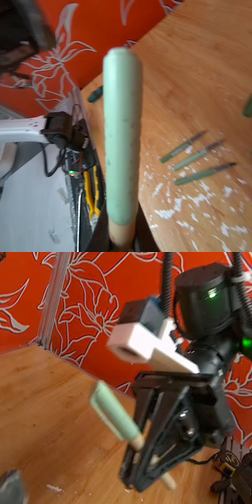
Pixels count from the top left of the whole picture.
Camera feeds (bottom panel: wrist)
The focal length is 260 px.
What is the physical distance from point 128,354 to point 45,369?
0.654 meters

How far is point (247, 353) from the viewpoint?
0.310 m

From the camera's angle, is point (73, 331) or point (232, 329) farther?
point (73, 331)

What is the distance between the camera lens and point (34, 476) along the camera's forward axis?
1.728 ft

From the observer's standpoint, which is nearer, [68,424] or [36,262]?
[68,424]

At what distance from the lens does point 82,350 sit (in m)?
0.975

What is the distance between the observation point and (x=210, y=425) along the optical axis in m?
0.266

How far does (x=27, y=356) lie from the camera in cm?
86.5

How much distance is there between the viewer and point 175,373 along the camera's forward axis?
26.9 cm

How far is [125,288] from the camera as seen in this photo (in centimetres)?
83.1

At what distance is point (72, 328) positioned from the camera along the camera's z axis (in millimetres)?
965

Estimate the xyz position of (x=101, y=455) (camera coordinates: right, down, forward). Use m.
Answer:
(-0.052, 0.154, 0.619)

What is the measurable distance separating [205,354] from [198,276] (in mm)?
83

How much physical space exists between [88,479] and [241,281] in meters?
0.448

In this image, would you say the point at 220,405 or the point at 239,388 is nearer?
the point at 220,405

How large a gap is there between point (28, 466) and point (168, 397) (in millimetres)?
385

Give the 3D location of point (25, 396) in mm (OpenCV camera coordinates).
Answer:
(-252, 37, 709)

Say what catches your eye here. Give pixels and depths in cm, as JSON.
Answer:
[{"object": "thin tan pen", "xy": [136, 440], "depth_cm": 23.9}]
